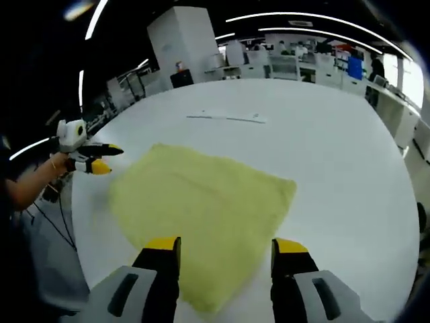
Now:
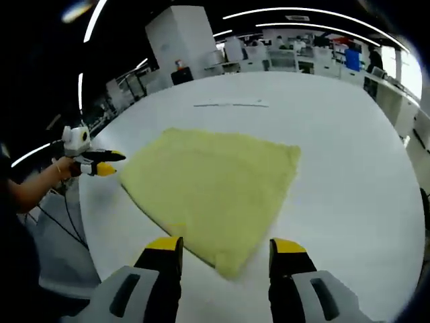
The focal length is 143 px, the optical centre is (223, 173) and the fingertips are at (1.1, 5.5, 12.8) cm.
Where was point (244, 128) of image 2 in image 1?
[236, 151]
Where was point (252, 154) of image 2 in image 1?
[242, 187]
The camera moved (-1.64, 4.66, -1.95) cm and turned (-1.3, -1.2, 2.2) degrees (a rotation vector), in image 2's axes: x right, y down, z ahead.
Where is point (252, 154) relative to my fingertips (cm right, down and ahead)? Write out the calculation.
In image 1: (242, 187)
Lens distortion: small
With the camera's turn undone = (242, 187) rotated by (1.3, 1.2, -2.2) degrees = (245, 183)
Parallax in y = 183 - 154 = 29 px
Pixels from centre = 183 - 173 = 10 px
Depth = (focal length * move down - pixels from centre * move ahead) / parallax = (143 * 4.66 - 10 * (-1.95)) / 29 = (666.38 - (-19.5)) / 29 = 685.88 / 29 = 23.7 cm
Right of the camera: about 5.1 cm
Down from the camera: about -3.2 cm
From the fingertips = (right, down, depth) - fingertips = (5.1, -3.2, 23.7) - (1.1, 5.5, 12.8) = (4.0, -8.7, 10.9) cm
Would the fingertips close on that exact spot? no
